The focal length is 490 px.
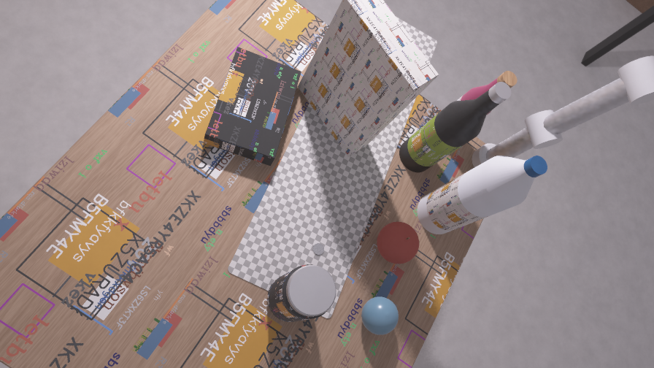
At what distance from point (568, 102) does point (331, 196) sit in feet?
6.715

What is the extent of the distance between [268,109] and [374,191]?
0.873ft

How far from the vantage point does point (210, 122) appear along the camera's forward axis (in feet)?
2.920

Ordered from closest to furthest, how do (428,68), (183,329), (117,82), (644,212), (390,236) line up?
(428,68), (183,329), (390,236), (117,82), (644,212)

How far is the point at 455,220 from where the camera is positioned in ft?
3.001

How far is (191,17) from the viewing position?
2030mm

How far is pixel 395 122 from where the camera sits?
1.060m

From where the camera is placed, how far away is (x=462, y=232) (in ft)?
3.383

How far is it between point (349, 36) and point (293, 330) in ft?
1.672

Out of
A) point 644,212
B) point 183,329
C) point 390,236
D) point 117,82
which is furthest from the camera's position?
point 644,212

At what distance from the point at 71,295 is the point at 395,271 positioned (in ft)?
1.869

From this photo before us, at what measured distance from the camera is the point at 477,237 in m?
2.133

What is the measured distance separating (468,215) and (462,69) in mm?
1681

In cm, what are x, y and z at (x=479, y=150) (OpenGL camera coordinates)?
(33.2, 7.4, -106.9)

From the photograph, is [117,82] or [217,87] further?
[117,82]

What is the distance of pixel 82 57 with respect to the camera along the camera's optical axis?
1846 mm

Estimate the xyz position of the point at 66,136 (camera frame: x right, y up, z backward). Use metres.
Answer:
(-0.923, 0.167, -1.745)

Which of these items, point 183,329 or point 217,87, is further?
point 217,87

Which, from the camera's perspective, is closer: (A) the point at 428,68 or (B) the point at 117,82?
(A) the point at 428,68

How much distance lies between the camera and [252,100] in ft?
3.045

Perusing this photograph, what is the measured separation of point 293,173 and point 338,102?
0.527ft

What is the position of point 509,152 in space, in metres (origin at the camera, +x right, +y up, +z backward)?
(0.371, 0.064, -0.999)

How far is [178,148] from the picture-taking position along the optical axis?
90.2 cm
